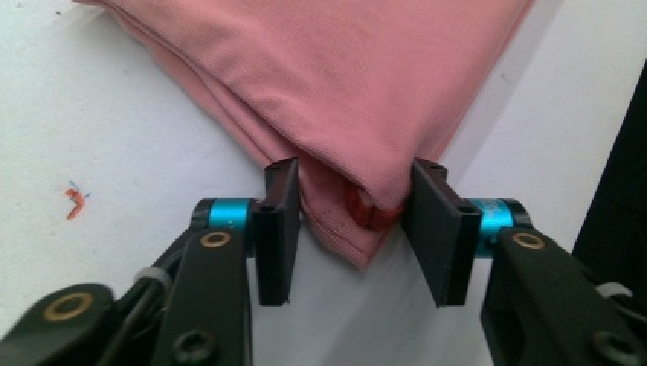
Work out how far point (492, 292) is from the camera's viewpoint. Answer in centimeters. Approximately 7.2 centimeters.
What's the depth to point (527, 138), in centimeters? Roughly 12.4 centimeters.
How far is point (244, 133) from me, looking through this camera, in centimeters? Depth: 11.9 centimeters.
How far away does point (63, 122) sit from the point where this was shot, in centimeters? 12.5 centimeters, roughly.
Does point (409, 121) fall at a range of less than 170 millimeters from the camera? yes
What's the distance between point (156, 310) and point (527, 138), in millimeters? Around 131 millimeters.
